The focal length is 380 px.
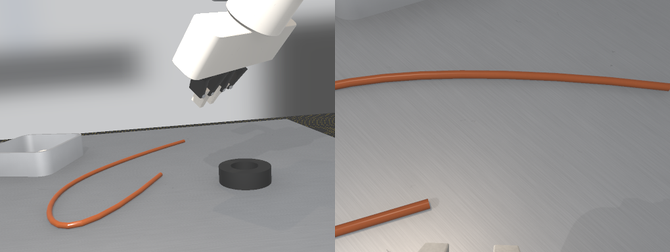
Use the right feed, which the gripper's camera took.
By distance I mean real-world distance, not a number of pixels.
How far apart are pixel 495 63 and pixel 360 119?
100 millimetres

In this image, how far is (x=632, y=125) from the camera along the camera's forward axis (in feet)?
0.834

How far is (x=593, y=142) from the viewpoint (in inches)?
9.61

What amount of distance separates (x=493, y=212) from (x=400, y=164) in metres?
0.062

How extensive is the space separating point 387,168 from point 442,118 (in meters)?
0.047

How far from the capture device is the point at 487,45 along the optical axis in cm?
28.2

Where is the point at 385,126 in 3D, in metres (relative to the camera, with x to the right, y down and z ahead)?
(-0.073, 0.001, 0.238)

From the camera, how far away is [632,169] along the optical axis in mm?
236

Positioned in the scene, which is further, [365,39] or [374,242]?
[365,39]

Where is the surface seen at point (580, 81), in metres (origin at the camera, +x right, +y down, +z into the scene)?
(0.055, -0.031, 0.266)

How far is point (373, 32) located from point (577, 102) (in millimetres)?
157

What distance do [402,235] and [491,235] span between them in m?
0.048

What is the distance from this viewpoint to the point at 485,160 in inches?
9.11

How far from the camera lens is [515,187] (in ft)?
0.733

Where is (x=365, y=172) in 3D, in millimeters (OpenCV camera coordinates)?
(-80, 27, 221)

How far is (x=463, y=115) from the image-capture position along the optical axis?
0.247 meters

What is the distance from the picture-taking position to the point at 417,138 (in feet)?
0.773

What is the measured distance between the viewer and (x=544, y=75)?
0.866 feet

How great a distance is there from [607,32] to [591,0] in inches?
1.49
